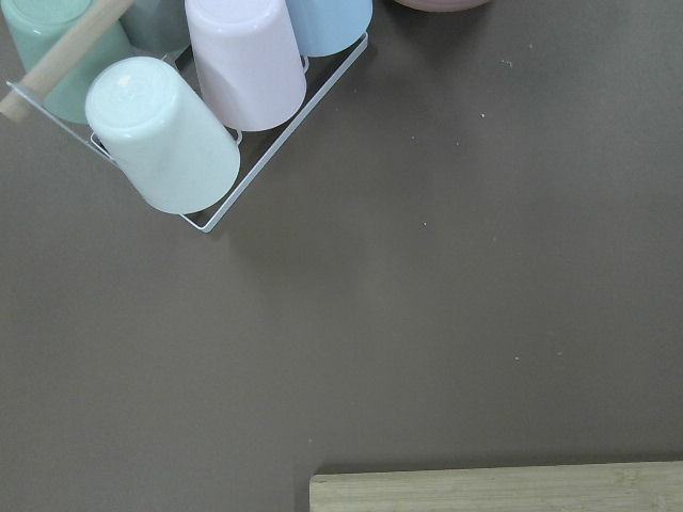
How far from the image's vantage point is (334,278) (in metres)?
0.422

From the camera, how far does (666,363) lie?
1.334ft

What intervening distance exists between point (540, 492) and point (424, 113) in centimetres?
32.3

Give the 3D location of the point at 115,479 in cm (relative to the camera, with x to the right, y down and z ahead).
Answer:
(-18.5, 18.0, 40.5)

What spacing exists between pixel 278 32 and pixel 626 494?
1.358 feet

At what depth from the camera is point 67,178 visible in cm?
44.0

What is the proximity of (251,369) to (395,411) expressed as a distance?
4.88 inches

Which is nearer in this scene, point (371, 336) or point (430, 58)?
point (371, 336)

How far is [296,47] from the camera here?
327 millimetres

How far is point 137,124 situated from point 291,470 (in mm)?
288

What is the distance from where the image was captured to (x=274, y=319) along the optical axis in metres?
0.419

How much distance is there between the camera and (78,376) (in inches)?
16.40

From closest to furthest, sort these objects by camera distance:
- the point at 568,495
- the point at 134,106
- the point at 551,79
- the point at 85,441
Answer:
1. the point at 134,106
2. the point at 568,495
3. the point at 85,441
4. the point at 551,79

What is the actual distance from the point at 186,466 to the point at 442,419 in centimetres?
21.3

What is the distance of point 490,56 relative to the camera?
1.464ft

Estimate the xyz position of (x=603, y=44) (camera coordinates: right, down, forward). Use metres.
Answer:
(0.235, -0.194, 0.445)

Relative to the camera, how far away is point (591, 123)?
436 mm

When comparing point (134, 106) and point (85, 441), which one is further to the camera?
point (85, 441)

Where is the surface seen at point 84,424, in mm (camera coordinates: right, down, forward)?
(-213, 137, 411)

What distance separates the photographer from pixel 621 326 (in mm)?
412

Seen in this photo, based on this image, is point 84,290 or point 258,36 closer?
point 258,36

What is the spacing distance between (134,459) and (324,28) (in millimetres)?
365

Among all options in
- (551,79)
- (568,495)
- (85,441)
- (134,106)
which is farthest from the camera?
(551,79)
